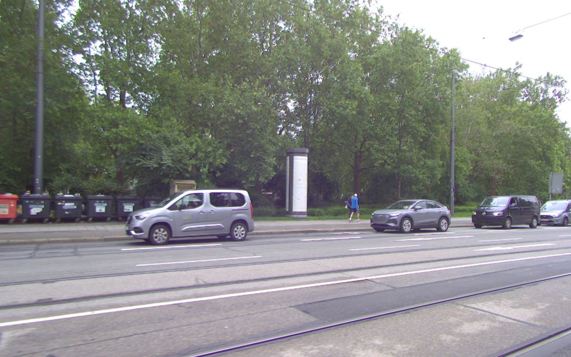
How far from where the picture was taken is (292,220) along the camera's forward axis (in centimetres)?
2076

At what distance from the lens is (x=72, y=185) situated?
1788 cm

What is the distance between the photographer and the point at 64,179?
17587 millimetres

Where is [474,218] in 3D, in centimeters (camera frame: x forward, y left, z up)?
(2199, -1127, -230)

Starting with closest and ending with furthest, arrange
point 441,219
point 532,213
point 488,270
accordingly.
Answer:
point 488,270, point 441,219, point 532,213

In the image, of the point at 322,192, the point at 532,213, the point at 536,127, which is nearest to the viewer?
the point at 532,213

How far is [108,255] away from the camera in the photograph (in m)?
8.29

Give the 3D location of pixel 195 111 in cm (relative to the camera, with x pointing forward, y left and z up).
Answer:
(2166, 546, 388)

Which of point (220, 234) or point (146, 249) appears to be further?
point (220, 234)

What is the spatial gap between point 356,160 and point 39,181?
27187 mm

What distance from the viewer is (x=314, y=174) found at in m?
34.8

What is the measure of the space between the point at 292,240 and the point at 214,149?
934 centimetres

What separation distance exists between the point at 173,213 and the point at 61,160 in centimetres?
1238

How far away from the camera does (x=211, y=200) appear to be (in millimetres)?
12323

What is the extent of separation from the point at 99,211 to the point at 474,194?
46.2 metres

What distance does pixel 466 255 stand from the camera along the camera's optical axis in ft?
30.3

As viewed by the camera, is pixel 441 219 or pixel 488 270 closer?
pixel 488 270

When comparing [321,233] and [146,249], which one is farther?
[321,233]

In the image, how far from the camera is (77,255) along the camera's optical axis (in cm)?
818

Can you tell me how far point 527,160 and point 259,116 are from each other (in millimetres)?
39592

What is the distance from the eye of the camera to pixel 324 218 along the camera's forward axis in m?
22.7

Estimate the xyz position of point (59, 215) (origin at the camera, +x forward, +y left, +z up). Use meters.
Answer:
(17.35, 11.28, -1.77)

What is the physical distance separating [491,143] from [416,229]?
31.6 metres
